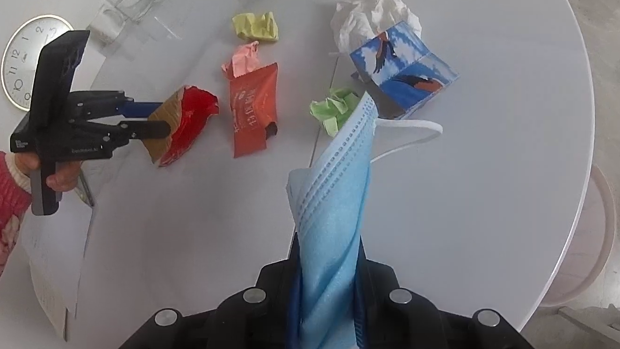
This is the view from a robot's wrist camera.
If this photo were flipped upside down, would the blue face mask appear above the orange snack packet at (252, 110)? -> Yes.
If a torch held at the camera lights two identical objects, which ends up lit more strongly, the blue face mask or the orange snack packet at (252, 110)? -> The blue face mask.
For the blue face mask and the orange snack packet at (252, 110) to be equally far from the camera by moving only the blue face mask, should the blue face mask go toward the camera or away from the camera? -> Away from the camera.
